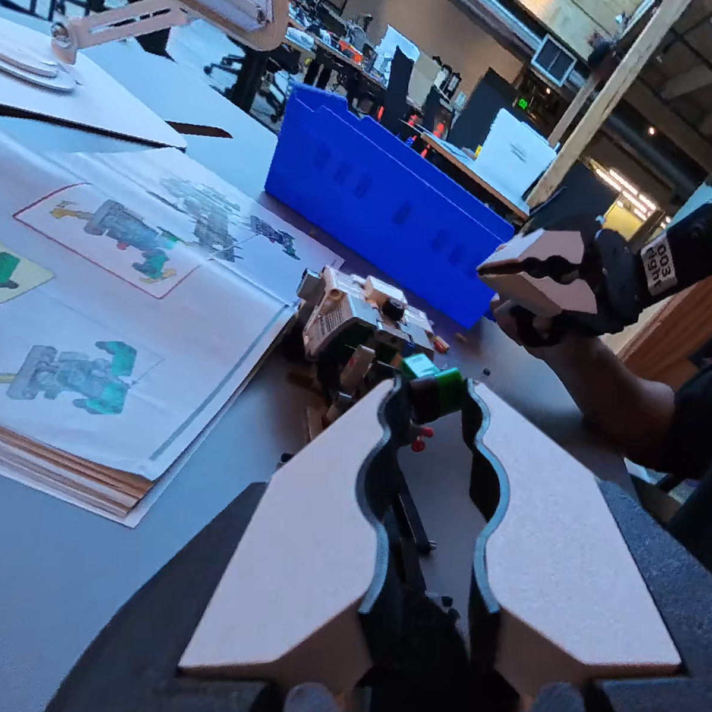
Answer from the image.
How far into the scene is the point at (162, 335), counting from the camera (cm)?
26.6
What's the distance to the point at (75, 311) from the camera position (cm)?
25.5
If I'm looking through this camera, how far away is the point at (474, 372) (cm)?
46.4
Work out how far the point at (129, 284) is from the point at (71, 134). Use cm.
20.8
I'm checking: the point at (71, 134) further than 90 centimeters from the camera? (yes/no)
No.
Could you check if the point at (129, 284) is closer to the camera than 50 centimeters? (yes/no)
Yes.
